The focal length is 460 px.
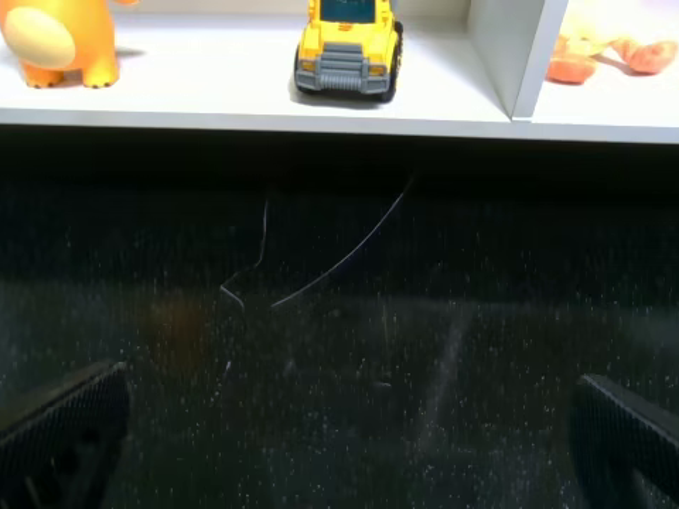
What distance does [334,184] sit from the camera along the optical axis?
0.389m

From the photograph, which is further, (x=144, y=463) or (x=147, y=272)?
(x=147, y=272)

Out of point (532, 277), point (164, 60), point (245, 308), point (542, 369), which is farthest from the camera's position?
point (164, 60)

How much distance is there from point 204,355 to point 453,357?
0.467 feet

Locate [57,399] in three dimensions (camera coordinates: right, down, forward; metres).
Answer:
(-0.050, 0.026, 0.079)

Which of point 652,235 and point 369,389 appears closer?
point 369,389

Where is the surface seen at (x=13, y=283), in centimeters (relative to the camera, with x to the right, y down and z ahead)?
(-22.0, 2.0, 30.0)

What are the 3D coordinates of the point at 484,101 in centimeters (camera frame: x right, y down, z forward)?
(9.3, -9.9, 29.9)

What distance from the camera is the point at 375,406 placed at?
9.42 inches

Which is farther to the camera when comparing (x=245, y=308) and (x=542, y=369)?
(x=245, y=308)

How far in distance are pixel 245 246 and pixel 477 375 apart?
17.8 centimetres

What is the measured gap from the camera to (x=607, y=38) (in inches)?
12.64

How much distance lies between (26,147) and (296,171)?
10.47 inches

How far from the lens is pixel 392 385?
9.80 inches

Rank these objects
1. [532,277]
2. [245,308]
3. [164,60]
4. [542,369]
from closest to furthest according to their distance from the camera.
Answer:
[542,369], [245,308], [532,277], [164,60]

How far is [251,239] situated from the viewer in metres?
0.336

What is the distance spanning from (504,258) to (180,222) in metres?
0.241

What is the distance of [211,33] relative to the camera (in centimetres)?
37.9

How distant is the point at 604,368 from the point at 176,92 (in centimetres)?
31.1

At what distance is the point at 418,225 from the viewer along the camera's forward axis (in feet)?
1.151

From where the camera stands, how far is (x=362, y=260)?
32.0cm

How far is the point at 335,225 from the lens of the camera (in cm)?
35.0

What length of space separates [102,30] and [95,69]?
2.6 centimetres
